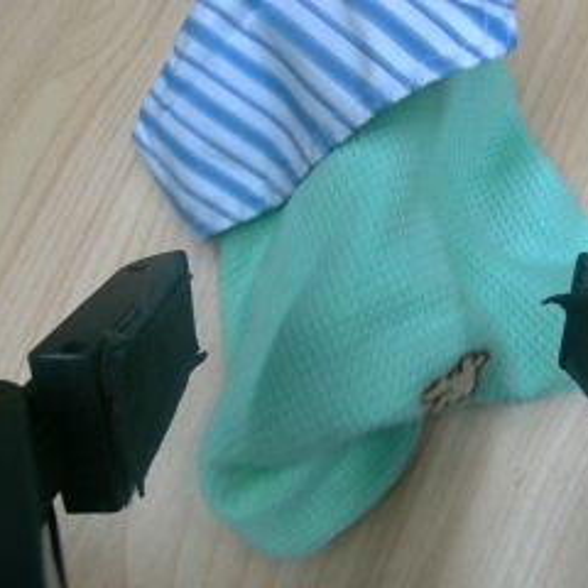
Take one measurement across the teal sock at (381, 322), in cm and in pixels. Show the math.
Physical size ≈ 13.0 cm
Opposite edges: (202, 462), (562, 182)
Size in pixels = √((562 - 202)² + (462 - 182)²) = 456 px
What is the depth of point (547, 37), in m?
0.18
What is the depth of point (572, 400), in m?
0.15
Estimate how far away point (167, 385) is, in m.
0.09
